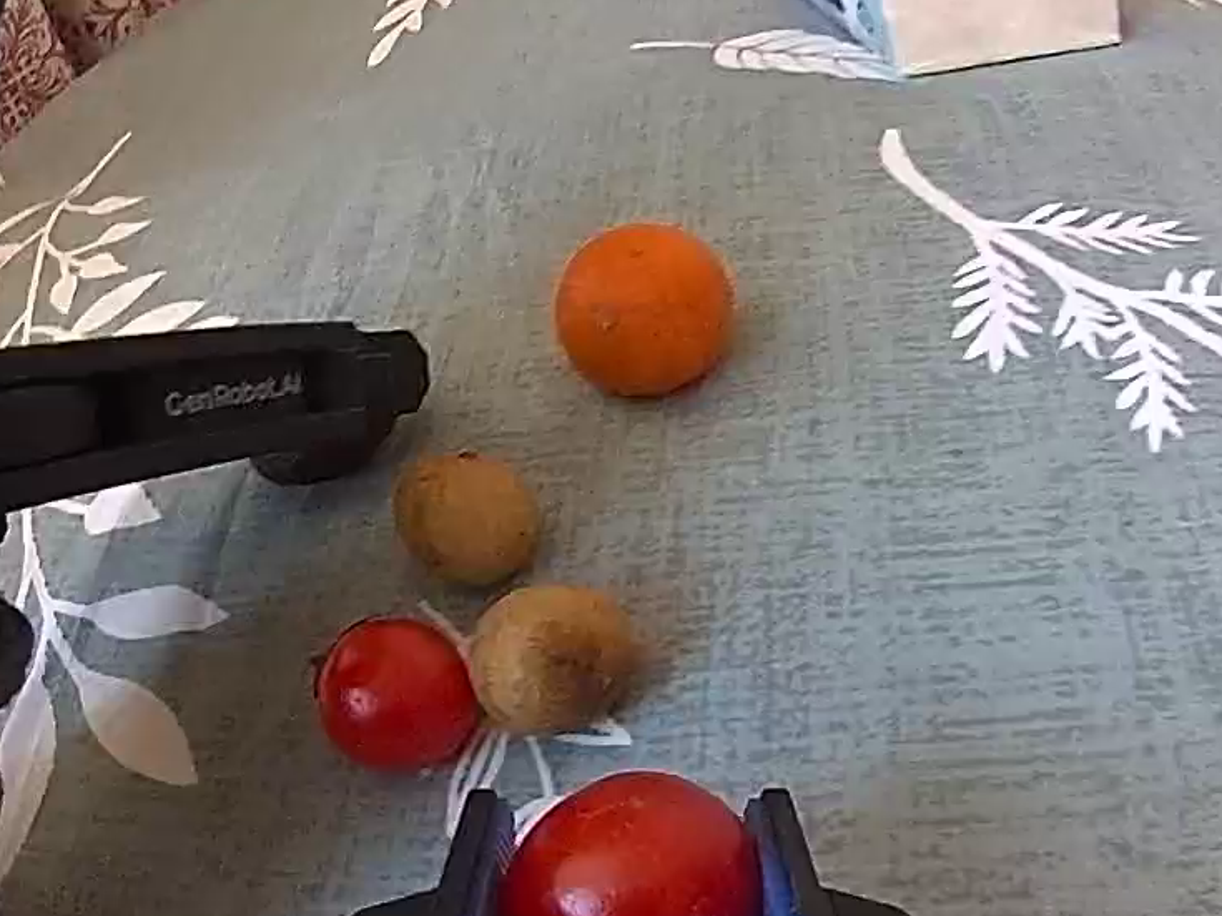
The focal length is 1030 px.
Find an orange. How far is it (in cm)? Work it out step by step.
Pixel: (642, 308)
Endpoints: (552, 310), (735, 310)
Apparent size = 735 - 552 = 183 px
Real size ≈ 4.0 cm
Depth = focal length * real size / apparent size = 1030 * 4.0 / 183 = 22.5 cm
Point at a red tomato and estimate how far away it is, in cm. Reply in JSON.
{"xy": [630, 896], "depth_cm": 10.2}
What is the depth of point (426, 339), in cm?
26.4
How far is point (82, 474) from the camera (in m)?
0.119
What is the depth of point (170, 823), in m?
0.182
